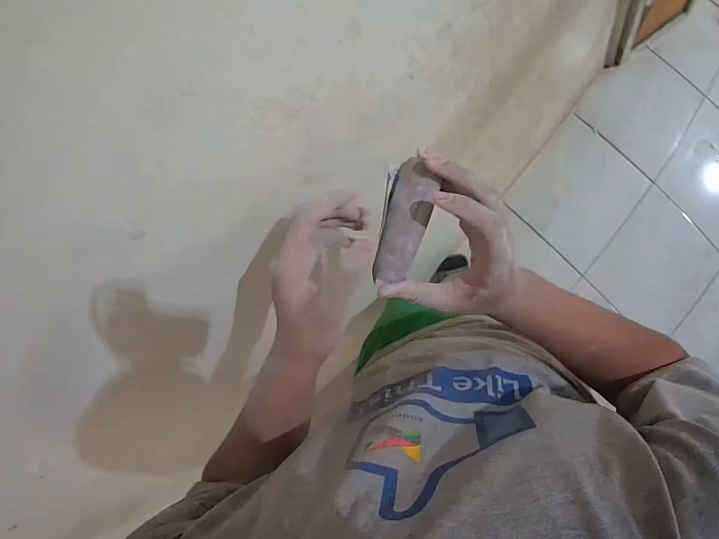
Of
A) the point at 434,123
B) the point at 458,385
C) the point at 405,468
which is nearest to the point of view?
the point at 405,468

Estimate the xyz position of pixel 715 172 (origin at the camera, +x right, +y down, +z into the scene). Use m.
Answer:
(1.149, -0.249, 0.964)

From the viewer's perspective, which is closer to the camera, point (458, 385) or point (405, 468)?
point (405, 468)

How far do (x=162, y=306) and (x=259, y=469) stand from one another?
7.28 inches

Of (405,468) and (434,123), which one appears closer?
(405,468)

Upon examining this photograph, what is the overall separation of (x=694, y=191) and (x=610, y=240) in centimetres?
33.4

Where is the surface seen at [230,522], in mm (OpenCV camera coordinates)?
(-84, 180, 247)

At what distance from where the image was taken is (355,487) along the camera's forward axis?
0.262m

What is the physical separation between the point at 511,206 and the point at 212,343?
103.7cm

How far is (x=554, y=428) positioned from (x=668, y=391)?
11.0 centimetres

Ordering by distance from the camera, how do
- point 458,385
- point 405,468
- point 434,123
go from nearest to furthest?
point 405,468 → point 458,385 → point 434,123

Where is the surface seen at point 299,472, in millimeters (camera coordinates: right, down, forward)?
(-43, 159, 299)

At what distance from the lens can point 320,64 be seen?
280mm

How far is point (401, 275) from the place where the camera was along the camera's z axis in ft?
1.113

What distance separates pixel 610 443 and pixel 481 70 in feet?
1.484

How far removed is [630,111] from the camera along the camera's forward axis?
1.053 m

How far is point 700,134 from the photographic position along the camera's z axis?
95.9cm

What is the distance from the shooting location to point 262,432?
1.234ft

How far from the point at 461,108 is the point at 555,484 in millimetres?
463

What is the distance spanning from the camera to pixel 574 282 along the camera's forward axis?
46.78 inches

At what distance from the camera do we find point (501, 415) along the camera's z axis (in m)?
0.340

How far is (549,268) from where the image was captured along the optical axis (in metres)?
1.230
